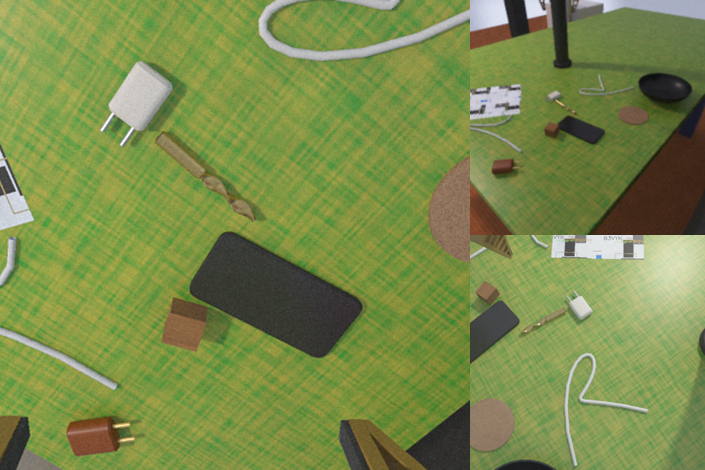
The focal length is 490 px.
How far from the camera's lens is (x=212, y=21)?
36.7 centimetres

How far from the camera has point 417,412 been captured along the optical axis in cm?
51.2

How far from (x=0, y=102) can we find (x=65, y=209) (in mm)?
101

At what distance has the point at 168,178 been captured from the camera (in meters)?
0.411

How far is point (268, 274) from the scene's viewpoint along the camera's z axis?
0.439 m

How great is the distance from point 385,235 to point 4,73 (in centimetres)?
34.1

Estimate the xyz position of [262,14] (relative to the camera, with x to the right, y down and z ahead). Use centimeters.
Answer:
(2.0, -16.0, 36.3)

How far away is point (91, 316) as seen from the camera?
458 mm

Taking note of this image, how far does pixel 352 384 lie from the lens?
1.629 ft

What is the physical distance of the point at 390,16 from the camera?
374 millimetres

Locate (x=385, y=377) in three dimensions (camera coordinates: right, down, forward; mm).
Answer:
(143, 137, 495)

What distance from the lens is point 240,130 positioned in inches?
15.70

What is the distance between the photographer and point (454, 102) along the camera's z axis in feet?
1.310

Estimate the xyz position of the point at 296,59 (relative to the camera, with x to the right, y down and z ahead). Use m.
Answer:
(0.045, -0.132, 0.381)
